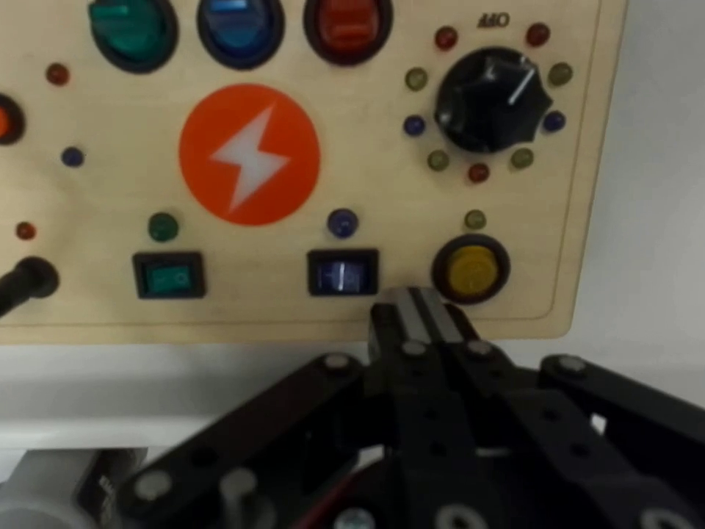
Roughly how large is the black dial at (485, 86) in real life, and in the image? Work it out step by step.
True size: about 2.4 cm
Opposite edges: (474, 52), (506, 147)
Size in the image = sqrt((506 - 474)^2 + (147 - 52)^2) = 100 px
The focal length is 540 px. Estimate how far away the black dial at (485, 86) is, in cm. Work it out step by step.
Distance = focal length * true size / size in the image = 540 * 2.4 / 100 = 13.0 cm
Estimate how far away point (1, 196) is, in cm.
15.9
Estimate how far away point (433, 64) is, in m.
0.138
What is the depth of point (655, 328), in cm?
19.4
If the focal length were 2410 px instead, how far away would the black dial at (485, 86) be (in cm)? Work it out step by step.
Distance = focal length * true size / size in the image = 2410 * 2.4 / 100 = 57.8 cm
